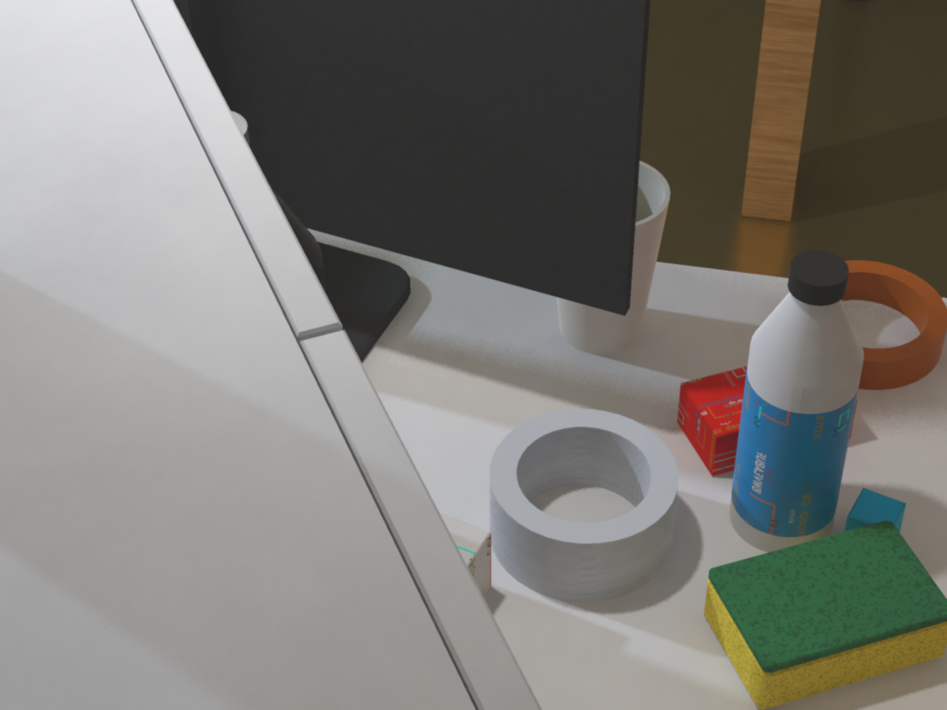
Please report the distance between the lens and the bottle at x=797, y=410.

96.2 centimeters

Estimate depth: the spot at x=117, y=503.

48.3 centimeters

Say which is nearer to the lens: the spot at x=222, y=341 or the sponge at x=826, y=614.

The spot at x=222, y=341

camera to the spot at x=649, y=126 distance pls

280.3 centimeters

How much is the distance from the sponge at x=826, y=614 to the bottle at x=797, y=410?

10.8 centimeters

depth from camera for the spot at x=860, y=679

96.6 centimeters

